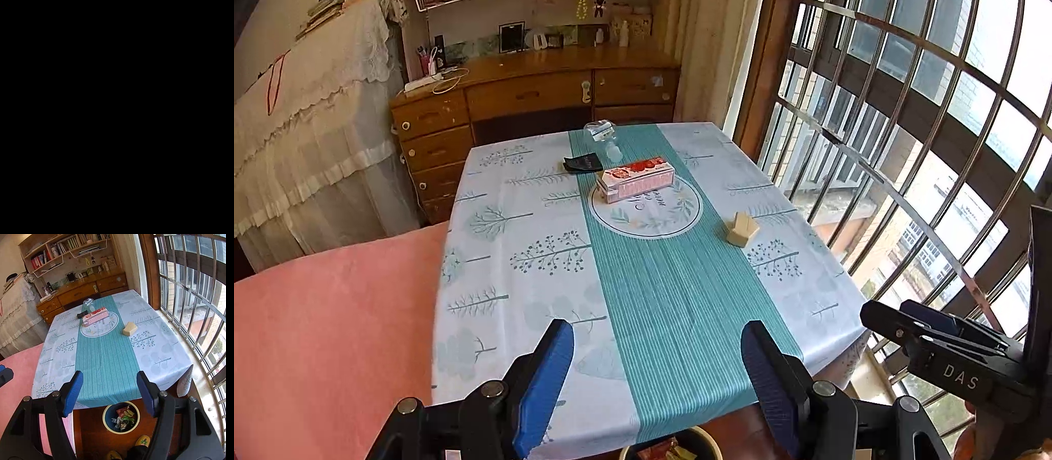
(1) does the camera sit more than 20 centimeters from the carton at column 130, row 328
A) Yes
B) No
Solution: A
(2) How far do you reckon the carton at column 130, row 328 is from point column 143, row 300?
A) 14.0 centimeters
B) 27.0 centimeters
Solution: B
(3) Tell me the distance between the camera and point column 50, row 280.
A) 170.1 centimeters
B) 120.6 centimeters
Solution: B
(4) Out of point column 41, row 300 and point column 121, row 418, which is closer in?
A) point column 41, row 300
B) point column 121, row 418
Solution: B
(5) am i right that point column 110, row 279 is further from camera than point column 25, row 393
A) No
B) Yes
Solution: B
(6) How far is it from point column 41, row 300 over to point column 50, row 280?
A) 165.1 centimeters
B) 83.6 centimeters
C) 326.0 centimeters
D) 42.4 centimeters
Solution: D
